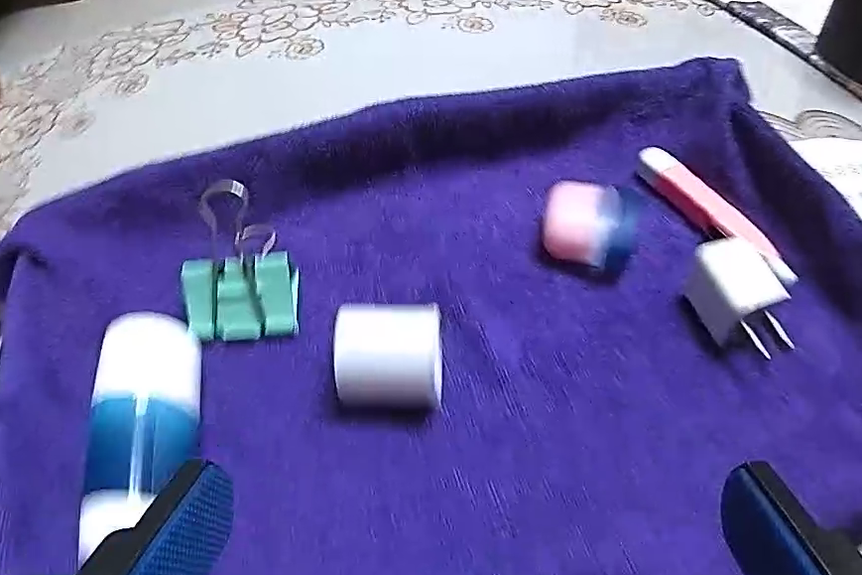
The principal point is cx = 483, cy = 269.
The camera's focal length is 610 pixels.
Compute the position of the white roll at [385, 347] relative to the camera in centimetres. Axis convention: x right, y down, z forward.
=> -2.7, 1.4, 17.5
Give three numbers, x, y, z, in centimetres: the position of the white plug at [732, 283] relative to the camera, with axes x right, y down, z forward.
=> 8.7, -0.5, 19.7
